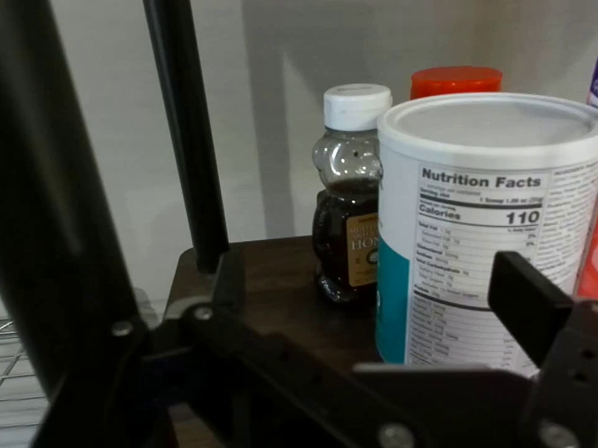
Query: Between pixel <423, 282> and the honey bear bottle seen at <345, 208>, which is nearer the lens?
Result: Of the two, the honey bear bottle seen at <345, 208> and pixel <423, 282>, the one nearest the camera is pixel <423, 282>.
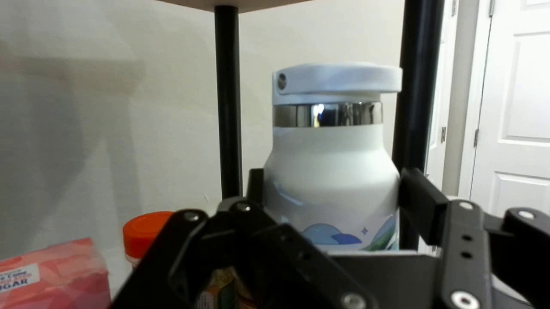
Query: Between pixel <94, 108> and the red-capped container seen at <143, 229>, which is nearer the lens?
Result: Of the two, the red-capped container seen at <143, 229> and pixel <94, 108>, the one nearest the camera is the red-capped container seen at <143, 229>.
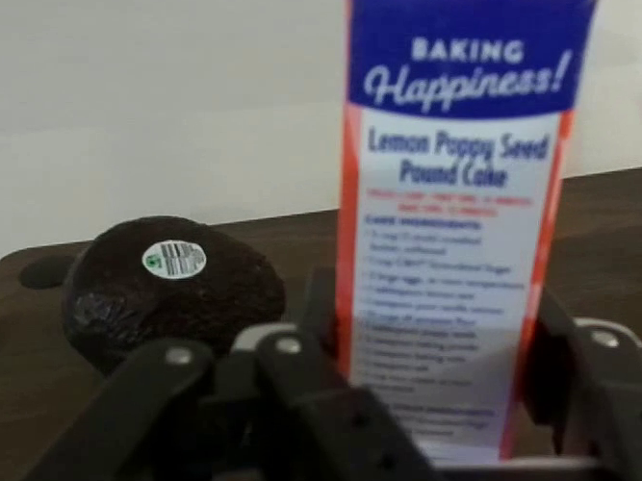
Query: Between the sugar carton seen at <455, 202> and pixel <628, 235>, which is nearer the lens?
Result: Of the two, pixel <628, 235> and the sugar carton seen at <455, 202>, the one nearest the camera is the sugar carton seen at <455, 202>.
